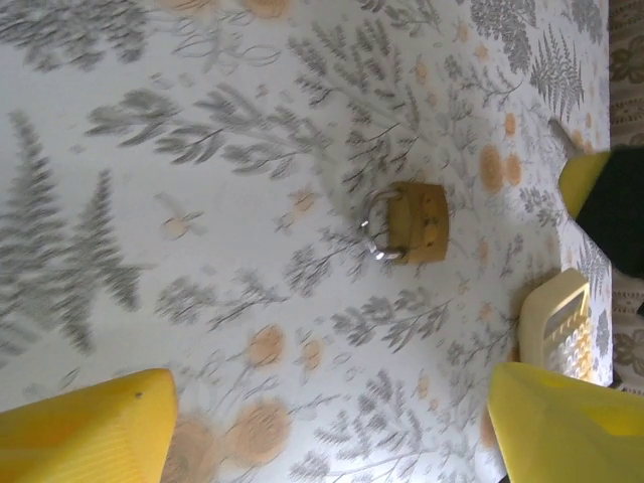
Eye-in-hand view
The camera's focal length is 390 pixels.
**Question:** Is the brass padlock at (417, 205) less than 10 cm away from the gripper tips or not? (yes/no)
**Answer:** No

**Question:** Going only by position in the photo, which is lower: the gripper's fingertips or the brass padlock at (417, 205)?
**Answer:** The gripper's fingertips

